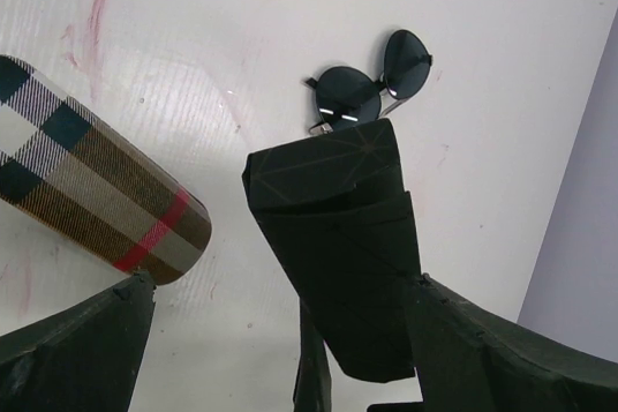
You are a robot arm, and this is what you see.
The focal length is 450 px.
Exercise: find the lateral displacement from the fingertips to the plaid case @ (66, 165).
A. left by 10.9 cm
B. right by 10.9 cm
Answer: A. left by 10.9 cm
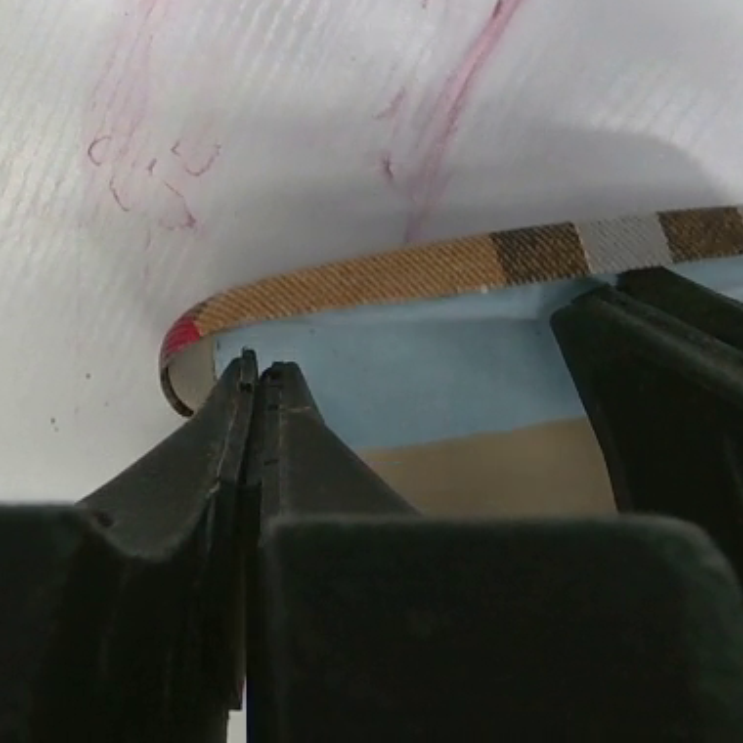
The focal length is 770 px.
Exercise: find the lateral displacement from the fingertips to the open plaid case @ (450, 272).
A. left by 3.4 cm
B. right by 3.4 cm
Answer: B. right by 3.4 cm
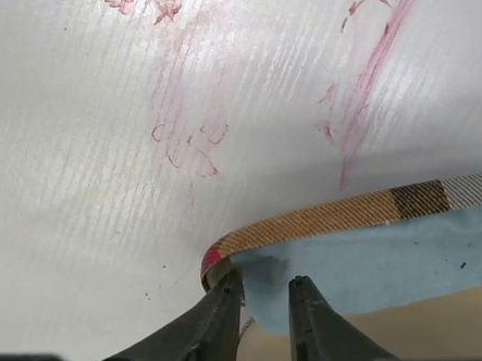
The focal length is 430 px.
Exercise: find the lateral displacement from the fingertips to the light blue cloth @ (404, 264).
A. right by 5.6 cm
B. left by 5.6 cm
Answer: A. right by 5.6 cm
